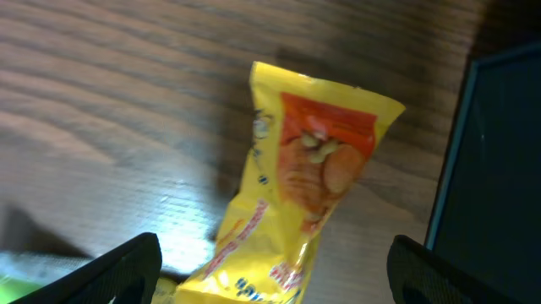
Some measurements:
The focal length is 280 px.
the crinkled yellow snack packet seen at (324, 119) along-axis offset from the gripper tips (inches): 1.1
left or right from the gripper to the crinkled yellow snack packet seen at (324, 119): right
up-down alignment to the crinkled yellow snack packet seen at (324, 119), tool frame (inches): up 1.5
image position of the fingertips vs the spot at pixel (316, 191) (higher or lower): lower
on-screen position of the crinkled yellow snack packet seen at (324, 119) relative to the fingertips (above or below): above
